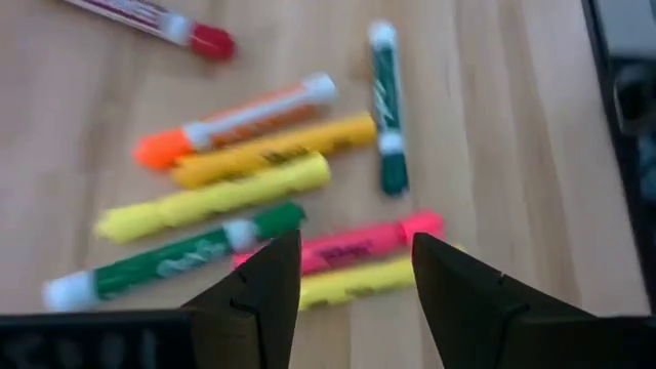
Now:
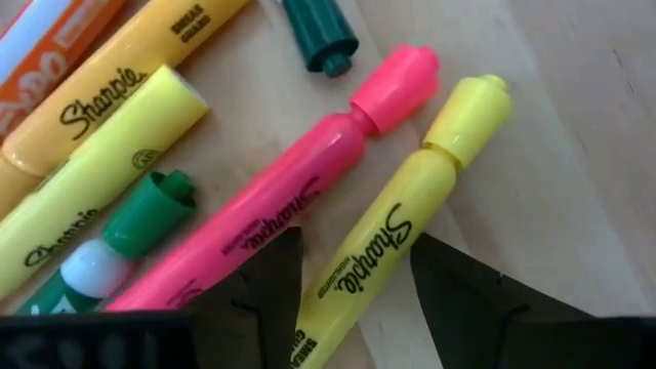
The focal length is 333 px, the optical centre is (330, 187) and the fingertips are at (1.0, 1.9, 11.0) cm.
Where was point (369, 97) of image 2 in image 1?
[408, 224]
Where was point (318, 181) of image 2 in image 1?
[371, 246]
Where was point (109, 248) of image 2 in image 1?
[252, 227]
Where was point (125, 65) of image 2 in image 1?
[303, 145]
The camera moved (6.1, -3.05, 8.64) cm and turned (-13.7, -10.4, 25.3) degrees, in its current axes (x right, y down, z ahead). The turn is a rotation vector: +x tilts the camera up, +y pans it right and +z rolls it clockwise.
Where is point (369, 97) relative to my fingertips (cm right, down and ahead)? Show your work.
In image 1: (408, 224)
Lens distortion: small
Corrected for the turn = (408, 224) rotated by (13.7, 10.4, -25.3) degrees = (466, 92)
Parallax in x = 466 - 369 = 97 px
Pixels from centre = 466 - 330 = 136 px
Depth = (focal length * move right - pixels from centre * move ahead) / parallax = (333 * 6.1 - 136 * 8.64) / 97 = (2031.3 - 1175.04) / 97 = 856.26 / 97 = 8.8 cm
Right of the camera = (x - centre x) * depth / focal length = (369 - 330) * 8.8 / 333 = 1.0 cm
Down from the camera = (y - centre y) * depth / focal length = (97 - 187) * 8.8 / 333 = -2.4 cm
Offset = (right, down, depth) - fingertips = (1.0, -2.4, 8.8) - (1.0, 1.9, 11.0) = (0.0, -4.3, -2.2) cm
Between the fingers? no
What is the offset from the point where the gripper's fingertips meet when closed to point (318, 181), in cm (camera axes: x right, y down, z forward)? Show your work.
In image 1: (371, 246)
Lens distortion: small
Corrected for the turn = (371, 246) rotated by (13.7, 10.4, -25.3) degrees = (437, 131)
Parallax in x = 437 - 318 = 119 px
Pixels from centre = 437 - 330 = 107 px
Depth = (focal length * move right - pixels from centre * move ahead) / parallax = (333 * 6.1 - 107 * 8.64) / 119 = (2031.3 - 924.48) / 119 = 1106.82 / 119 = 9.3 cm
Right of the camera = (x - centre x) * depth / focal length = (318 - 330) * 9.3 / 333 = -0.3 cm
Down from the camera = (y - centre y) * depth / focal length = (181 - 187) * 9.3 / 333 = -0.2 cm
Offset = (right, down, depth) - fingertips = (-0.3, -0.2, 9.3) - (1.0, 1.9, 11.0) = (-1.3, -2.1, -1.7) cm
Between the fingers? no
